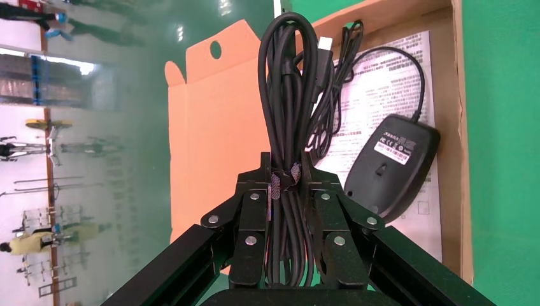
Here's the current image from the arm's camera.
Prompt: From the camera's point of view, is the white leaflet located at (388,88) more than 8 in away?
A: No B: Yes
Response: B

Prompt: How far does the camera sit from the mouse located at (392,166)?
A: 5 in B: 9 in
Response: B

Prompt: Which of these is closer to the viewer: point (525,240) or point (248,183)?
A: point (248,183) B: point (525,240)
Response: A

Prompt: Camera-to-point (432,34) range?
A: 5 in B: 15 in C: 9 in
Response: C

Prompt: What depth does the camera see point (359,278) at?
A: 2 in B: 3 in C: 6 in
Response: B

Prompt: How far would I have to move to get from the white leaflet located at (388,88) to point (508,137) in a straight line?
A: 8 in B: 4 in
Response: B

